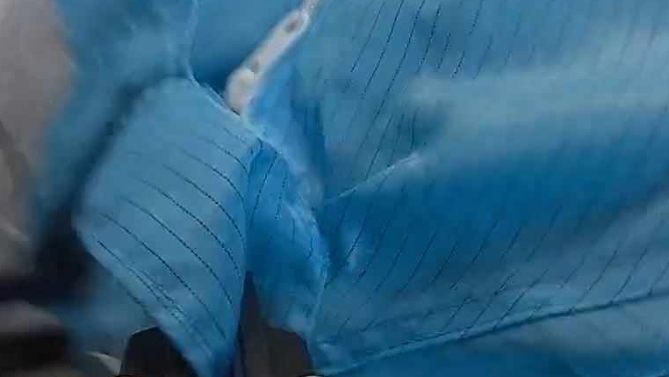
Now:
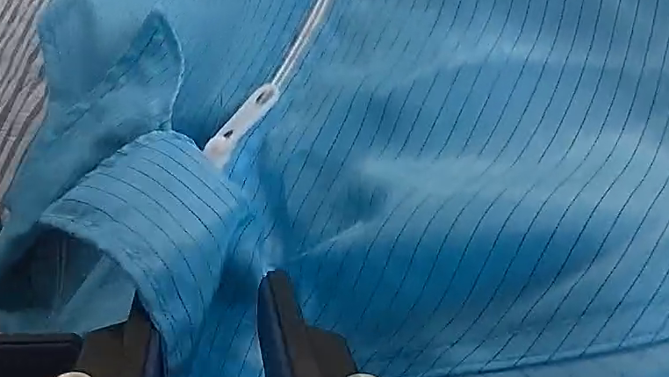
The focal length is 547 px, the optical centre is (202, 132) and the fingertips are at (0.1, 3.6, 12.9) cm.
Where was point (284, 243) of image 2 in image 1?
[324, 182]
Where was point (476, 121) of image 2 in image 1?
[539, 31]
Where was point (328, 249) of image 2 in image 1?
[379, 184]
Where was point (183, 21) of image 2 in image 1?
out of view
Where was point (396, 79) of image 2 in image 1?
out of view
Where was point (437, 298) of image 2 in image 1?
[512, 232]
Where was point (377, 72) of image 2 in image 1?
out of view
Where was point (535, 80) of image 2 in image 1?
out of view
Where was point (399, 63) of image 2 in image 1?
out of view
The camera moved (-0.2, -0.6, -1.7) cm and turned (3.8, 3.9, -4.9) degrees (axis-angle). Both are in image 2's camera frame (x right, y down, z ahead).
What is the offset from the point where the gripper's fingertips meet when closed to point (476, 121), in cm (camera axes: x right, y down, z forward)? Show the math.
In image 1: (539, 31)
Lens distortion: too large to triangulate
Depth by eye ~ 11.8 cm
Right of the camera ~ 6.5 cm
Down from the camera ~ -0.2 cm
Offset = (right, down, depth) - fingertips = (6.5, -0.2, 11.8) - (0.1, 3.6, 12.9) = (6.4, -3.8, -1.1) cm
Would closing now pinch that exact spot? no
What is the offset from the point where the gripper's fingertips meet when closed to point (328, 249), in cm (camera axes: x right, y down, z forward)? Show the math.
In image 1: (379, 184)
Lens distortion: too large to triangulate
Depth by eye ~ 13.3 cm
Right of the camera = (x - centre x) * depth / focal length = (328 - 202) * 13.3 / 547 = 3.1 cm
Down from the camera = (y - centre y) * depth / focal length = (249 - 132) * 13.3 / 547 = 2.8 cm
Offset = (right, down, depth) - fingertips = (3.1, 2.8, 13.3) - (0.1, 3.6, 12.9) = (3.0, -0.8, 0.4) cm
Would closing now pinch that exact spot? maybe
